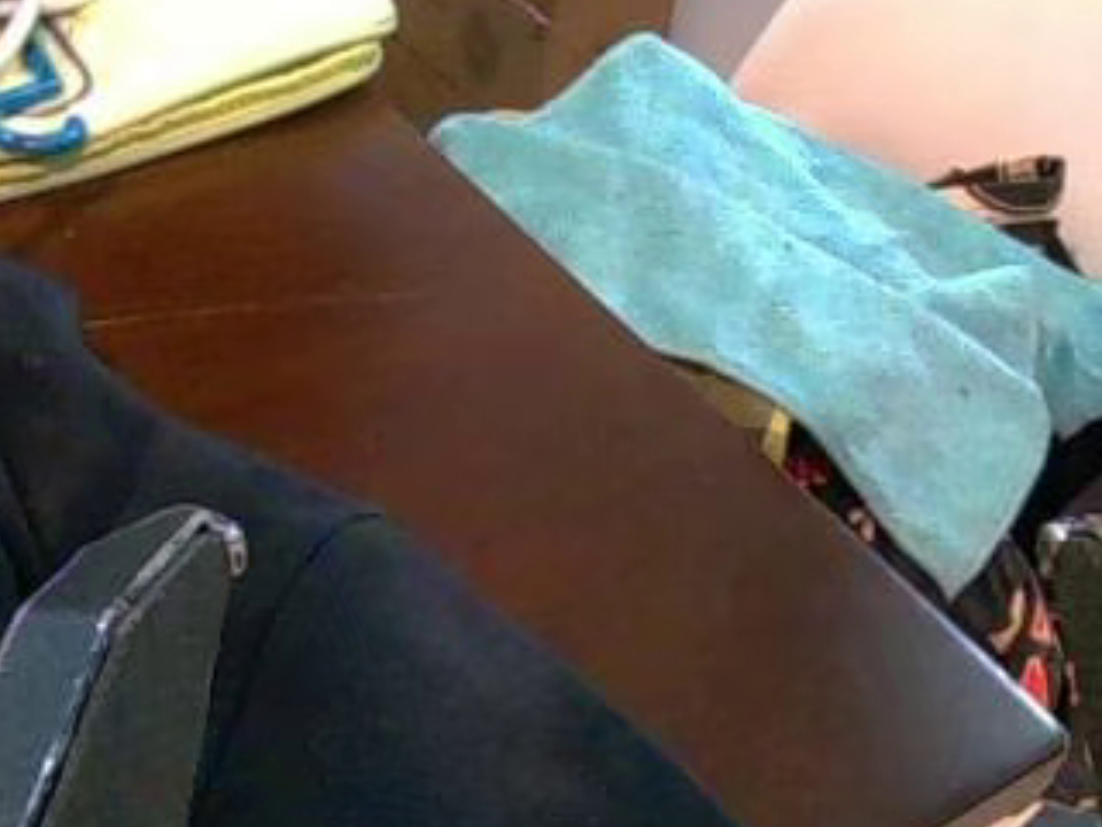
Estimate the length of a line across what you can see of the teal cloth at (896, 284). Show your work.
Real size ≈ 25.6 cm
Edge pixels: (613, 51), (1073, 429)
Size in pixels = √((1073 - 613)² + (429 - 51)²) = 595 px
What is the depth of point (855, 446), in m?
0.511
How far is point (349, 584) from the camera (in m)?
0.250
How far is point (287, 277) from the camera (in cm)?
40.0
